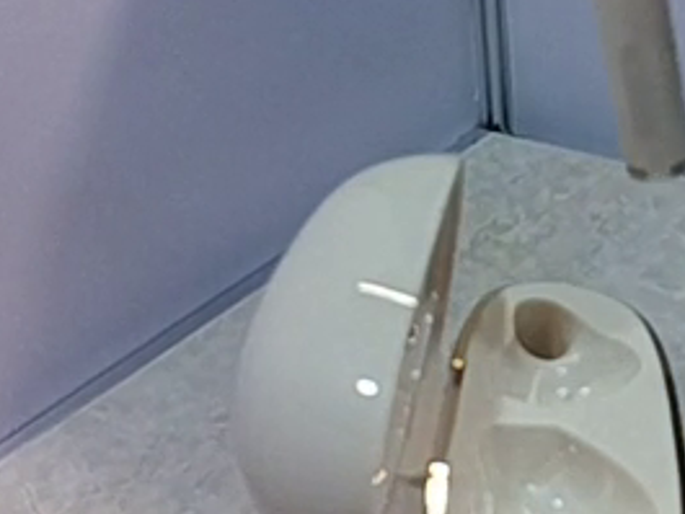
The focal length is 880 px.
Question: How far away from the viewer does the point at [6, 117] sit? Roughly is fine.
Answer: 63 centimeters

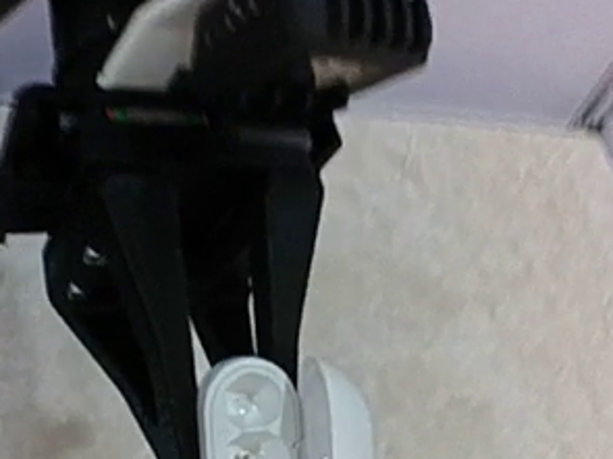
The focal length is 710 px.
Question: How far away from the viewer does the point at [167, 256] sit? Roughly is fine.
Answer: 18 centimeters

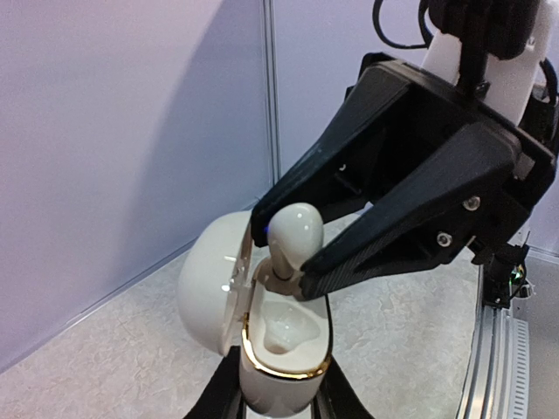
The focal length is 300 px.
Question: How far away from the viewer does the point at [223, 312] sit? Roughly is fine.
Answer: 7 centimeters

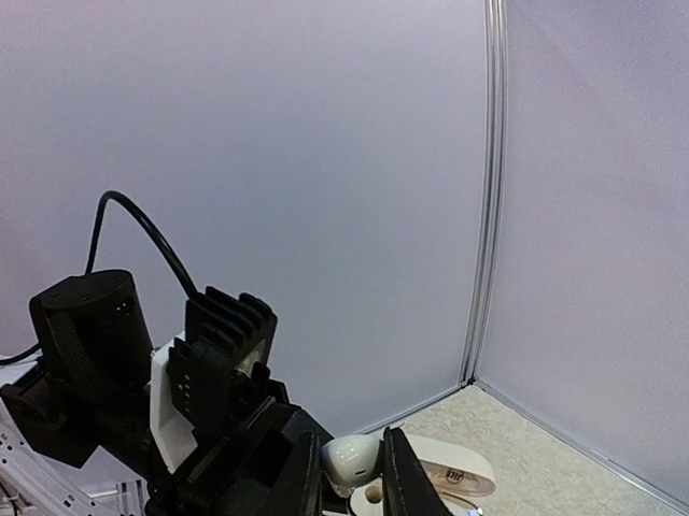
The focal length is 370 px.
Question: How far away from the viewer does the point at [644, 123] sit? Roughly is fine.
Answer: 43 centimeters

